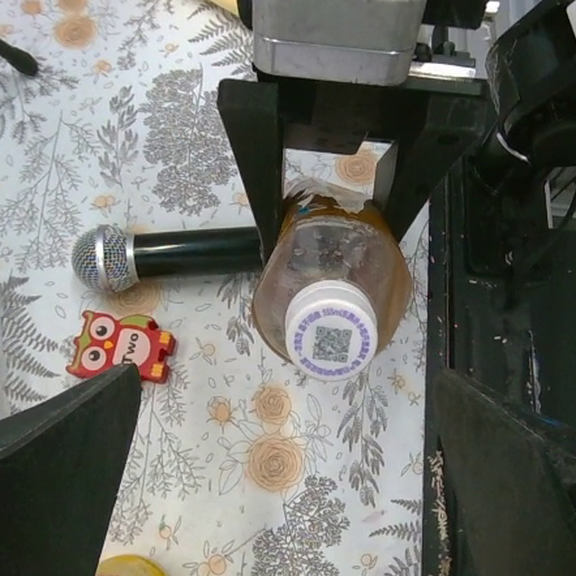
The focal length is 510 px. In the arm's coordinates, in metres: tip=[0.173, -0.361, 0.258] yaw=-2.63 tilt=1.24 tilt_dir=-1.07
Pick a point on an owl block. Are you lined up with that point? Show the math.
Owl block: at (110, 342)
Spot straight below the gripper: (277, 458)
Gap right in the image ≈ -0.125 m
Gap up in the image ≈ 0.078 m
Image right, in the arm's axes = (cos(yaw), sin(yaw)) = (cos(-2.63), sin(-2.63)) = (-0.872, -0.490)
Image up, in the arm's axes = (-sin(yaw), cos(yaw)) = (0.490, -0.872)
Move = gap right × image right + gap up × image up = -0.125 × (-0.872, -0.490) + 0.078 × (0.490, -0.872) = (0.147, -0.007) m
New position = tip + move = (0.173, -0.361) + (0.147, -0.007) = (0.320, -0.368) m
Distance to move = √(0.147² + (-0.007)²) = 0.147 m
Lined up (within 0.02 m)? 0.147 ≥ 0.02, so no
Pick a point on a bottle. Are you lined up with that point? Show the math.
Bottle: at (332, 293)
Spot straight below the gripper: (277, 458)
Gap right in the image ≈ 0.013 m
Gap up in the image ≈ 0.028 m
Image right, in the arm's axes = (cos(yaw), sin(yaw)) = (cos(-2.63), sin(-2.63)) = (-0.872, -0.490)
Image up, in the arm's axes = (-sin(yaw), cos(yaw)) = (0.490, -0.872)
Move = gap right × image right + gap up × image up = 0.013 × (-0.872, -0.490) + 0.028 × (0.490, -0.872) = (0.002, -0.031) m
New position = tip + move = (0.173, -0.361) + (0.002, -0.031) = (0.175, -0.392) m
Distance to move = √(0.002² + (-0.031)²) = 0.031 m
Lined up (within 0.02 m)? 0.031 ≥ 0.02, so no
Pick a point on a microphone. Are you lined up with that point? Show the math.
Microphone: at (112, 257)
Spot straight below the gripper: (277, 458)
Gap right in the image ≈ -0.121 m
Gap up in the image ≈ 0.132 m
Image right, in the arm's axes = (cos(yaw), sin(yaw)) = (cos(-2.63), sin(-2.63)) = (-0.872, -0.490)
Image up, in the arm's axes = (-sin(yaw), cos(yaw)) = (0.490, -0.872)
Move = gap right × image right + gap up × image up = -0.121 × (-0.872, -0.490) + 0.132 × (0.490, -0.872) = (0.170, -0.056) m
New position = tip + move = (0.173, -0.361) + (0.170, -0.056) = (0.343, -0.417) m
Distance to move = √(0.170² + (-0.056)²) = 0.179 m
Lined up (within 0.02 m)? 0.179 ≥ 0.02, so no
